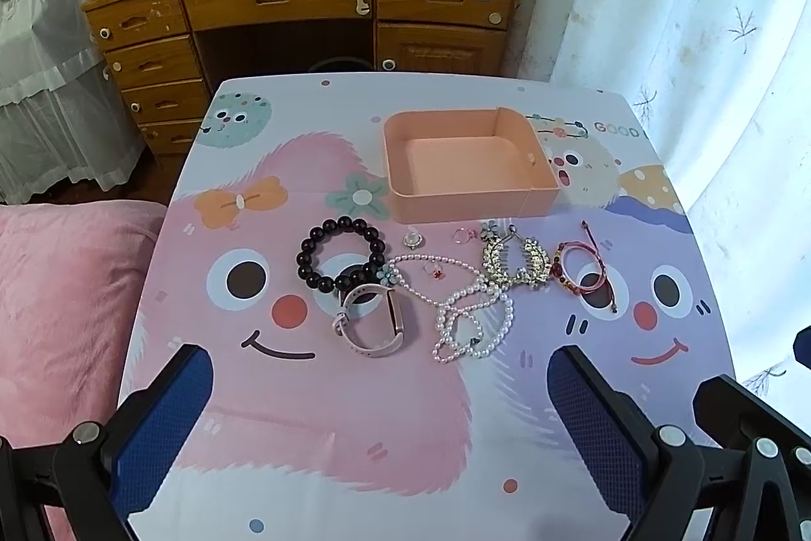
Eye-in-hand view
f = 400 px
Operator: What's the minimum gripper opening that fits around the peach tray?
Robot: roughly 18 centimeters
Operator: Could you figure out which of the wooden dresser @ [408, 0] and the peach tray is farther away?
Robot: The wooden dresser is the farther one.
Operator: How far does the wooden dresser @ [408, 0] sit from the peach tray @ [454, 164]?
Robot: About 60 centimeters apart.
